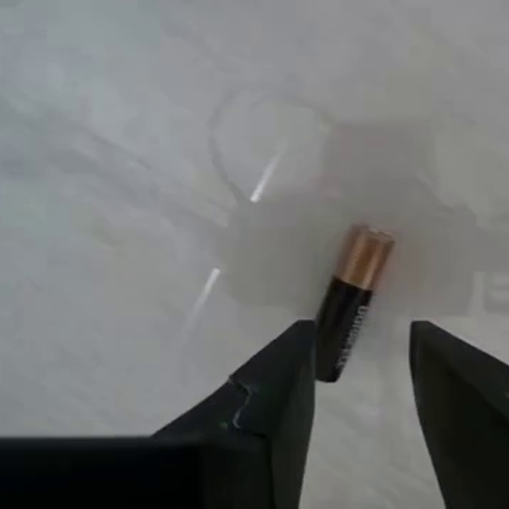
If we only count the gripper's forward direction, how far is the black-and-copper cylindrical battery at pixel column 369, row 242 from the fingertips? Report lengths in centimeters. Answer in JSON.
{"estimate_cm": 3.5}

